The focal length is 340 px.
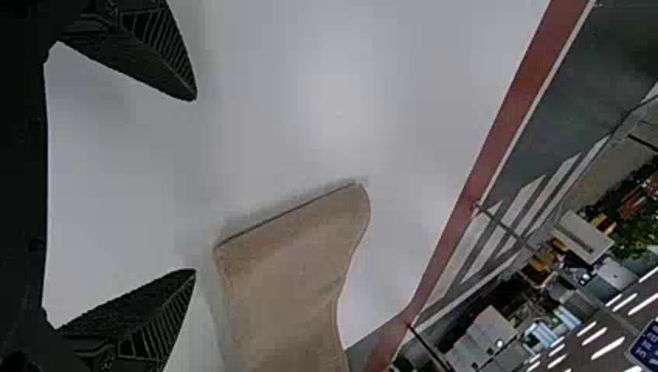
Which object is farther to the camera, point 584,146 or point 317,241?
point 584,146

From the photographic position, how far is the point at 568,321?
8720 millimetres

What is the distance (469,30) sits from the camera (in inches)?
13.22

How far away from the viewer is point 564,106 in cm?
321.9

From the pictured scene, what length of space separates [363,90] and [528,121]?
3.200 meters

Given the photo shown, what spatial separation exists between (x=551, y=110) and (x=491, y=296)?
21.114 feet

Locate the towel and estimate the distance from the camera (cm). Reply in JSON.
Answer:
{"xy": [287, 285], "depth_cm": 39.3}

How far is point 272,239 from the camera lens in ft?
1.092

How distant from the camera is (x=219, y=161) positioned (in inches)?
10.52

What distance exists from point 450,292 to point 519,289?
152.99 inches

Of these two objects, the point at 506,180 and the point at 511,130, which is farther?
the point at 506,180

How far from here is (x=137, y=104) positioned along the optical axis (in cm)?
20.7

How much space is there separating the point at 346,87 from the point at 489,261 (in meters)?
6.279

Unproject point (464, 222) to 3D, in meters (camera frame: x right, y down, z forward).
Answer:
(1.488, 0.416, 3.681)

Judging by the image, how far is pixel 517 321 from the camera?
8244 mm

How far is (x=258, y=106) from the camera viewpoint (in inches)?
10.11

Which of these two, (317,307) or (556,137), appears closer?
(317,307)

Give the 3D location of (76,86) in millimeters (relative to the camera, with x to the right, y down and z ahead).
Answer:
(-138, -54, 182)
